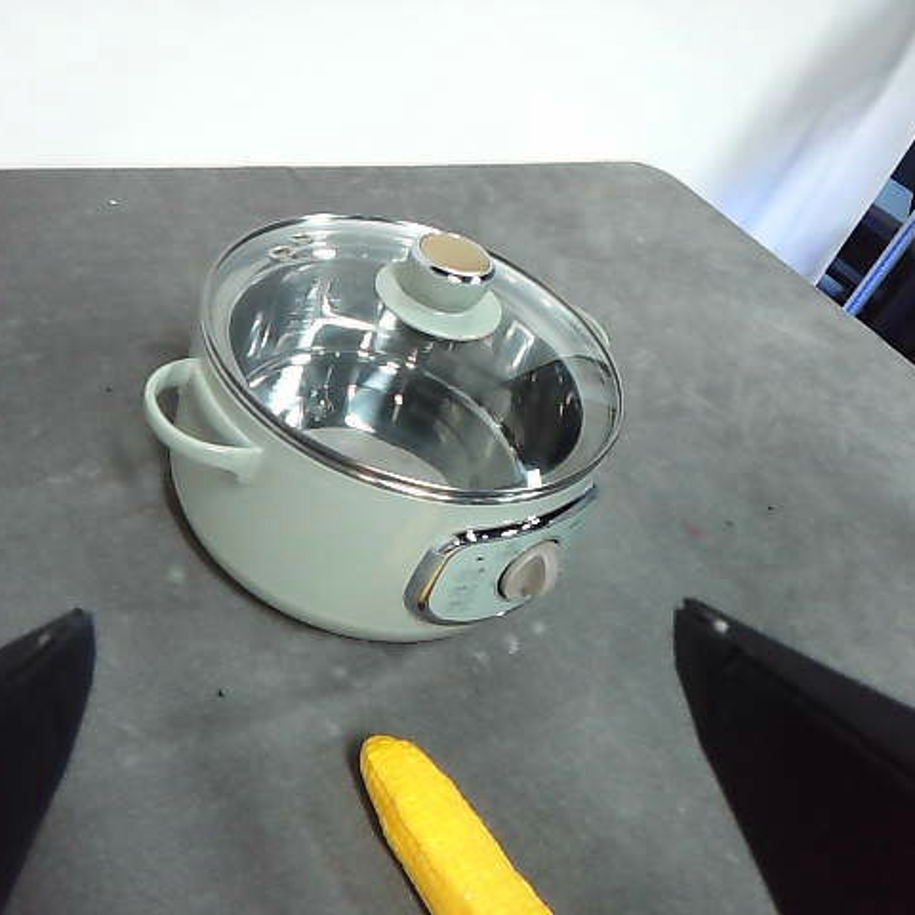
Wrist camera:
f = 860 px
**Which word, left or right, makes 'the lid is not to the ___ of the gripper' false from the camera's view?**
Right.

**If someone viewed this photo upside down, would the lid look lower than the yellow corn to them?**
Yes.

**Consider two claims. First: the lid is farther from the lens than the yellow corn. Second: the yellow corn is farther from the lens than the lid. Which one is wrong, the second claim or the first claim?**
The second claim.

